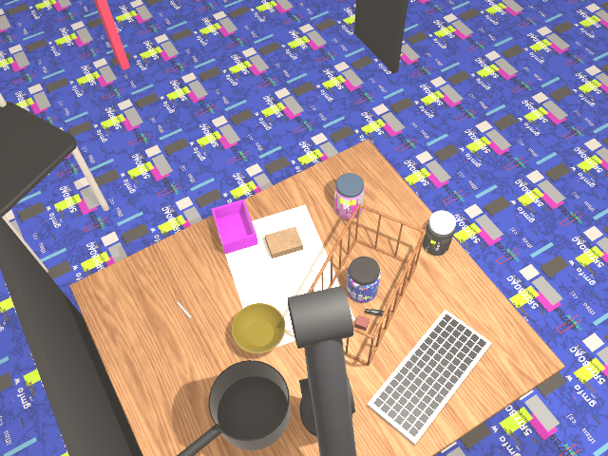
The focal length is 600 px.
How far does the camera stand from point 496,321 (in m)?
1.44

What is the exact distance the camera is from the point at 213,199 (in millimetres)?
2738

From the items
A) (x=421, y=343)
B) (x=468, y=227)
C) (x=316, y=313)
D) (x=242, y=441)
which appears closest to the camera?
(x=316, y=313)

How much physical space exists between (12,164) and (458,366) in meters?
1.80

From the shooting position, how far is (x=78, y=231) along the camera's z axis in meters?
2.66

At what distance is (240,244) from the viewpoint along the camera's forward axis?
1.55m

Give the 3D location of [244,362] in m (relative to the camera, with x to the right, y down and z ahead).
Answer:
(-0.129, 0.291, 1.308)

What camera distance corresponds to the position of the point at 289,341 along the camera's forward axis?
4.688 ft

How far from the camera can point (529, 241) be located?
8.457 feet

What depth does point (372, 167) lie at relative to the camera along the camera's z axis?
170.1 centimetres

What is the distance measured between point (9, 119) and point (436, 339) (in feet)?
6.30

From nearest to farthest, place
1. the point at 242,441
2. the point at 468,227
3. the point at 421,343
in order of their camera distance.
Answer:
the point at 242,441
the point at 421,343
the point at 468,227

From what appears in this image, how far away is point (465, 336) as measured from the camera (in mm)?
1408

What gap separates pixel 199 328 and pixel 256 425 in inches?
10.83

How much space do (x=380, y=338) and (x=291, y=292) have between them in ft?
0.81

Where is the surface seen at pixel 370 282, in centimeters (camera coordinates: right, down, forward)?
(15.5, 12.6, 139.4)

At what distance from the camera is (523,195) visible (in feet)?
8.88

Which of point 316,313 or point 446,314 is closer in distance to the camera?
point 316,313

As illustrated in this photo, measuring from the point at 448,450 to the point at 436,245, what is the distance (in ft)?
3.26

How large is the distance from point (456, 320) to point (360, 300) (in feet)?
0.76

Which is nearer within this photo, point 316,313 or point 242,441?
point 316,313

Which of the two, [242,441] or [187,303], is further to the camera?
[187,303]

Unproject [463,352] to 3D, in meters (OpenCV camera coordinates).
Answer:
(0.366, 0.288, 1.390)
